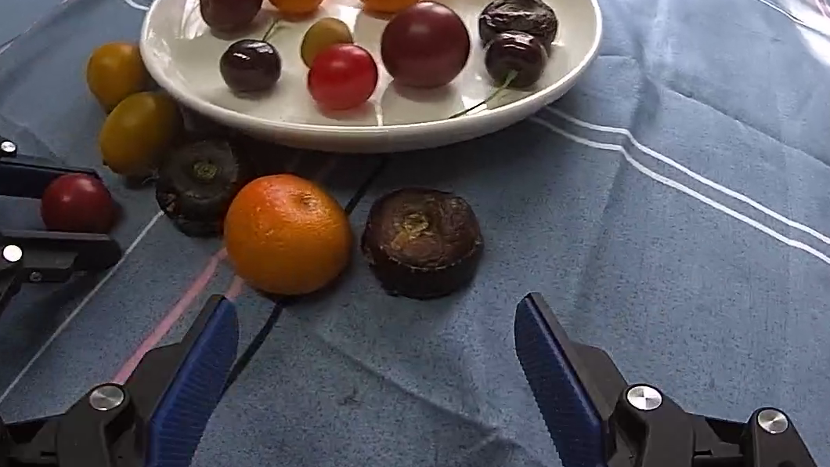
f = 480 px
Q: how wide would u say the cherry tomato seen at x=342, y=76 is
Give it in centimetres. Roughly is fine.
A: 3 centimetres
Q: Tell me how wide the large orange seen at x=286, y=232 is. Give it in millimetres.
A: 42 millimetres
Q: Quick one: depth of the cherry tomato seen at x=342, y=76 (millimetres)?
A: 200 millimetres
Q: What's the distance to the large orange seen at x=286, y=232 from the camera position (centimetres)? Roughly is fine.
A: 15 centimetres
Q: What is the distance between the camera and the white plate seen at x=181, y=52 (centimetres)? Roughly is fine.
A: 24 centimetres
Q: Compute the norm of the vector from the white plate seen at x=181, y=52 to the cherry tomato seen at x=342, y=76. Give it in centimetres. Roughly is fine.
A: 11 centimetres
